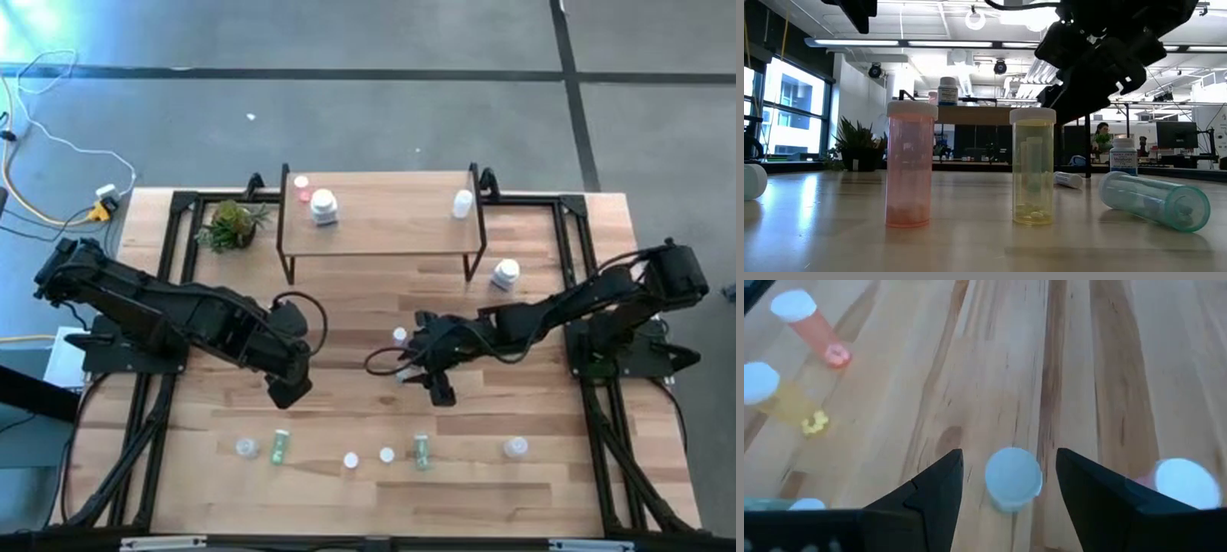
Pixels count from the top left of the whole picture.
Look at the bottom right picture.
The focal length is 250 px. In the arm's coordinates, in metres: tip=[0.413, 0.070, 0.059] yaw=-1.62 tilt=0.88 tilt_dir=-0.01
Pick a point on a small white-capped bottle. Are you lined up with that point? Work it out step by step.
Small white-capped bottle: pixel (1013, 478)
Spot straight below the gripper: (1013, 463)
Gap right in the picture ≈ -0.001 m
Gap up in the picture ≈ -0.007 m
Picture right, in the arm's axes = (cos(yaw), sin(yaw)) = (cos(-1.62), sin(-1.62)) = (-0.049, -0.999)
Picture up, in the arm's axes = (-sin(yaw), cos(yaw)) = (0.999, -0.049)
Move = gap right · picture right + gap up · picture up = -0.001 · (-0.049, -0.999) + (-0.007) · (0.999, -0.049) = (-0.007, 0.001) m
Goal = tip + move = (0.413, 0.070) + (-0.007, 0.001) = (0.406, 0.071) m
Distance to move = √((-0.007)² + 0.001²) = 0.007 m
Lined up (within 0.02 m)? 0.007 < 0.02, so yes
